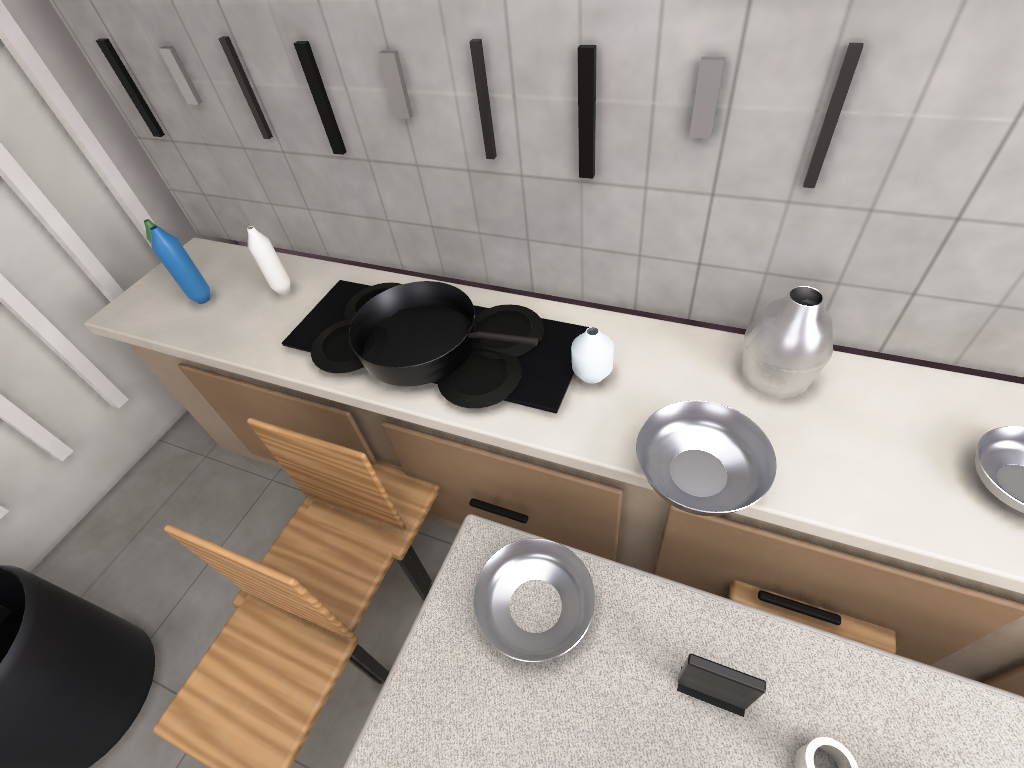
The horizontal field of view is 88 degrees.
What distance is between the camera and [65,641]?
1734 millimetres

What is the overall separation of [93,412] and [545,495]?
2.300 meters

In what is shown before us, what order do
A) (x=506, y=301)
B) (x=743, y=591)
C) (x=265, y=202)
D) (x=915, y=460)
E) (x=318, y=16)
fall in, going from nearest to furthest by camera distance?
(x=915, y=460)
(x=318, y=16)
(x=743, y=591)
(x=506, y=301)
(x=265, y=202)

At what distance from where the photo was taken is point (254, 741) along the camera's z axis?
1.481 meters

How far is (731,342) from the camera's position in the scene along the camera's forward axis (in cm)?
163.1

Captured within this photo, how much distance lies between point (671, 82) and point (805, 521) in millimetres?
1071

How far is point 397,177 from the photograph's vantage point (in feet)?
5.718

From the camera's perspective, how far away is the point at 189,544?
1.428 meters

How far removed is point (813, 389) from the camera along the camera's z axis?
4.861ft

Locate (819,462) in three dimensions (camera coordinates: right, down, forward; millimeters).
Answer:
(773, 197, 1332)

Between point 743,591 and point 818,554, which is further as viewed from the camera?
point 743,591

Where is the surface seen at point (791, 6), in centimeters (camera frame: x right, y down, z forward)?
(55.6, -75.1, 105.5)

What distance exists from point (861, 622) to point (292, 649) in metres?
1.686

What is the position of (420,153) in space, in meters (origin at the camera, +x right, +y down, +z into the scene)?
(-0.283, -0.713, 1.640)

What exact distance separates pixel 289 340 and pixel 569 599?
124.1cm

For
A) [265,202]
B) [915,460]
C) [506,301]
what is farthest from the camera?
[265,202]

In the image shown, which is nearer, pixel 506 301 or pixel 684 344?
pixel 684 344

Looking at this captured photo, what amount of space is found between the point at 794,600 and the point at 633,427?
0.735 meters

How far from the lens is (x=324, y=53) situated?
1.515 metres

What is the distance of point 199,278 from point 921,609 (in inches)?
98.82

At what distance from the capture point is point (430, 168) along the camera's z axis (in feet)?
5.470

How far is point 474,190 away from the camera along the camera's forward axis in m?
1.665

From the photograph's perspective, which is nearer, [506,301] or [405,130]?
[405,130]
